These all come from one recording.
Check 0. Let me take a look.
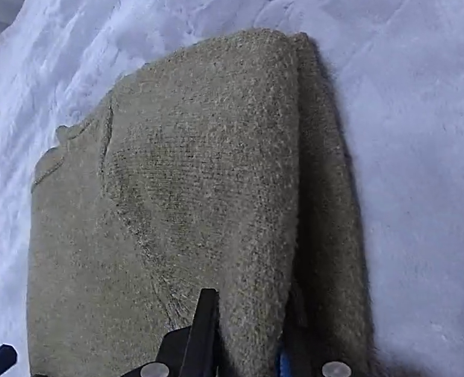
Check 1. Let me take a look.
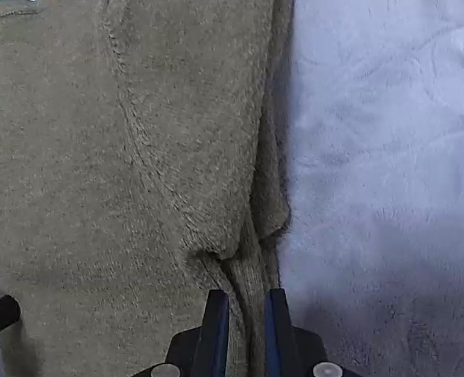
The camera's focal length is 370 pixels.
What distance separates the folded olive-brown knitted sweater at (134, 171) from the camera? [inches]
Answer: 5.8
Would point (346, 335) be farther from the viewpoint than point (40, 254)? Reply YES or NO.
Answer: NO
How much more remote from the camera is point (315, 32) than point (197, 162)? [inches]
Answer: 1.1
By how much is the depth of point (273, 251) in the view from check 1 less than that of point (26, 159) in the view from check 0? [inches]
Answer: 8.6
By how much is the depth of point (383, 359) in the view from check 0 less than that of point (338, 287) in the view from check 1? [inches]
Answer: 2.4
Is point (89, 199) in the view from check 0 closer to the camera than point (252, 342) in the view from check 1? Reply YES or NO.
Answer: NO
